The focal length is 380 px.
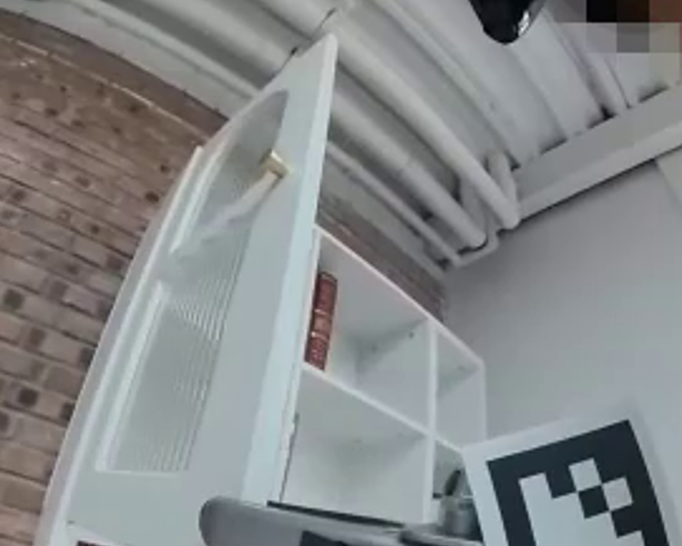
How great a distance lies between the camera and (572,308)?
1429 millimetres

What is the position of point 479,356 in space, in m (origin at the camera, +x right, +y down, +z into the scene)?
(0.588, 0.323, 1.593)

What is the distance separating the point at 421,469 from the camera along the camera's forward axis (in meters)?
0.774

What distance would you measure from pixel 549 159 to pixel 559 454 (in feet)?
6.134

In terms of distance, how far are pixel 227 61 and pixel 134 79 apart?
29.6 cm

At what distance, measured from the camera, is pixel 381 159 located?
1386 millimetres

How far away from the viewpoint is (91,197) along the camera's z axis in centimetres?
81.2

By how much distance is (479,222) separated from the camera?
5.330 ft

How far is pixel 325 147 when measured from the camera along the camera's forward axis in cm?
137.3

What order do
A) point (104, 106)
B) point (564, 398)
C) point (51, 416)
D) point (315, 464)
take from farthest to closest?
1. point (564, 398)
2. point (104, 106)
3. point (315, 464)
4. point (51, 416)

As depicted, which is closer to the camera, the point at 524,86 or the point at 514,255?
the point at 524,86

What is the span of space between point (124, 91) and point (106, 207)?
0.464m

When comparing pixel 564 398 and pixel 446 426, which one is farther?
pixel 564 398

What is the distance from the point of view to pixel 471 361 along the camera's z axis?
114.1 centimetres

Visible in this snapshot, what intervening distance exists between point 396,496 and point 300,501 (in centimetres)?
22.2

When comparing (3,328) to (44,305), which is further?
(44,305)

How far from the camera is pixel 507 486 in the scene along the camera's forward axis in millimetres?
106

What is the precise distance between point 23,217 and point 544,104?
185.0 centimetres

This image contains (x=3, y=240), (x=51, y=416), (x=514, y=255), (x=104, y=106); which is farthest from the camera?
(x=514, y=255)

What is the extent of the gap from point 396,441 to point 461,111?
1.394 meters

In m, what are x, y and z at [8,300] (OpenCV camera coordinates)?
(-0.634, 0.012, 0.571)

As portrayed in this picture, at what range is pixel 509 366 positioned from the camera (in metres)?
1.475

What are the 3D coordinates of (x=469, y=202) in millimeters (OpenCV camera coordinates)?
(534, -303, 1672)
